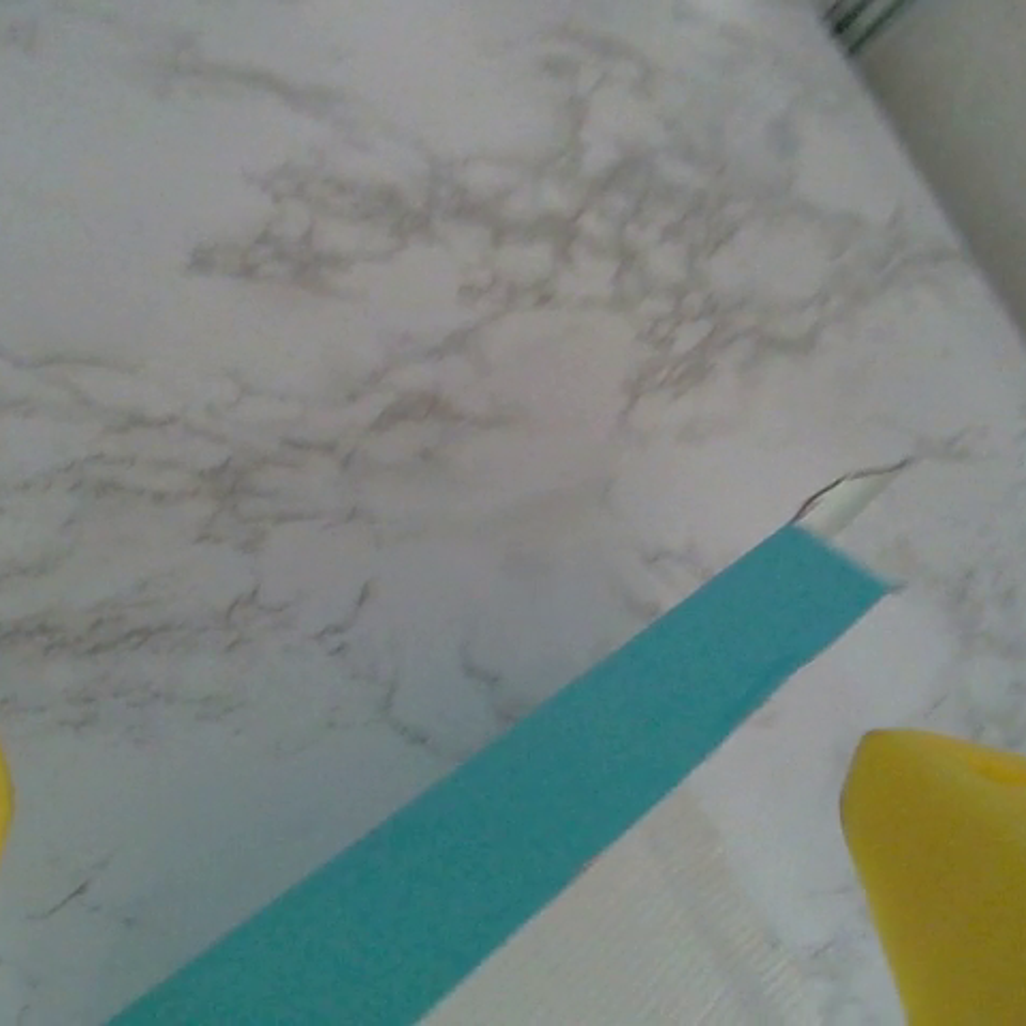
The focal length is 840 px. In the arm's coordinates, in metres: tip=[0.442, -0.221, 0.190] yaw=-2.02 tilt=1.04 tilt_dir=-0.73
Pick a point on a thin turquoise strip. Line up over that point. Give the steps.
Thin turquoise strip: pixel (394, 920)
Going straight down, the gripper lands at: (167, 853)
Error right in the image ≈ 0.014 m
Error up in the image ≈ -0.015 m
Image right, in the arm's axes = (cos(yaw), sin(yaw)) = (cos(-2.02), sin(-2.02)) = (-0.434, -0.901)
Image up, in the arm's axes = (-sin(yaw), cos(yaw)) = (0.901, -0.434)
Move = error right × image right + error up × image up = 0.014 × (-0.434, -0.901) + (-0.015) × (0.901, -0.434) = (-0.020, -0.006) m
Goal = tip + move = (0.442, -0.221) + (-0.020, -0.006) = (0.422, -0.227) m
Length of the move = √((-0.020)² + (-0.006)²) = 0.021 m
Lined up to begin with (within 0.02 m)? 0.021 ≥ 0.02, so no
